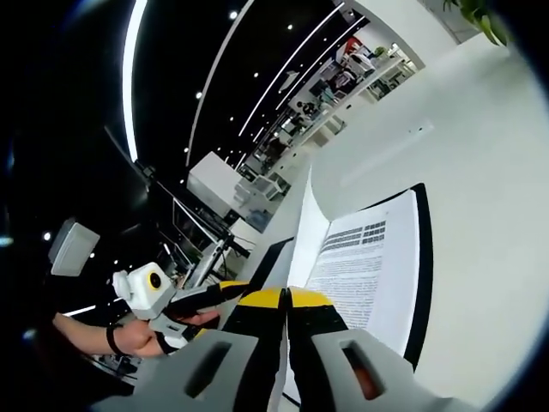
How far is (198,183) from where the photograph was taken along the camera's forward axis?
437.9 cm

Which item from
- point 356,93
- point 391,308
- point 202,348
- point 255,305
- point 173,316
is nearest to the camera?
point 202,348

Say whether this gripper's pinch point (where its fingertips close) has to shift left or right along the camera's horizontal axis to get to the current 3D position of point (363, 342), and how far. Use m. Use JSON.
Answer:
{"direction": "right", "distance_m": 0.025}

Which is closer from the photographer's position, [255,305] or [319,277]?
[255,305]

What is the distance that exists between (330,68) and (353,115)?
123.46 inches

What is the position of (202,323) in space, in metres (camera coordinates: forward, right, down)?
(0.226, -0.127, 0.179)

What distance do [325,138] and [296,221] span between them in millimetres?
2950

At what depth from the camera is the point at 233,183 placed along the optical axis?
4673 mm

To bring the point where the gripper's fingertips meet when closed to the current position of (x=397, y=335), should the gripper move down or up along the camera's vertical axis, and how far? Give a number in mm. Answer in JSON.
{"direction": "down", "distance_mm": 48}

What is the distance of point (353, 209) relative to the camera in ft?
1.087

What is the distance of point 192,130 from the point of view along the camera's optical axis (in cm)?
330.3

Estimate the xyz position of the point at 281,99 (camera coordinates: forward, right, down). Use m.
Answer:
(5.267, -0.012, -3.696)

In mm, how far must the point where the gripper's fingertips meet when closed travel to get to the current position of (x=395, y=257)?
136

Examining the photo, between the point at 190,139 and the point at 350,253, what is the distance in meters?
4.250

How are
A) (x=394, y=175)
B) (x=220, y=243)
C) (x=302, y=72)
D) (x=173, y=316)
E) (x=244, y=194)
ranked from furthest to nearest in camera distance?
(x=302, y=72) > (x=244, y=194) > (x=220, y=243) > (x=394, y=175) > (x=173, y=316)

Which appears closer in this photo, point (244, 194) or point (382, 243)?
point (382, 243)

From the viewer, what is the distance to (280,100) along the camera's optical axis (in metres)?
5.297

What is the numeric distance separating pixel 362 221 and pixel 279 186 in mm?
3192

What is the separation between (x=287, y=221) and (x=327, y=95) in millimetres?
5472

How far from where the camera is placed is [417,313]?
0.359 ft

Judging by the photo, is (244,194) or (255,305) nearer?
(255,305)

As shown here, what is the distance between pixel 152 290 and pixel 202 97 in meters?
3.401

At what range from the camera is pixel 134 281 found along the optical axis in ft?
0.543

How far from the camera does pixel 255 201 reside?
4.047 meters

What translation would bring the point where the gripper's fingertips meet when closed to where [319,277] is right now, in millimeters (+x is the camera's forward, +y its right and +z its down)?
(136, 53, 43)

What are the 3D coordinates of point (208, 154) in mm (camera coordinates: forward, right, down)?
(4779, -2145, -1586)

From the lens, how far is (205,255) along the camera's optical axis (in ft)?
2.425
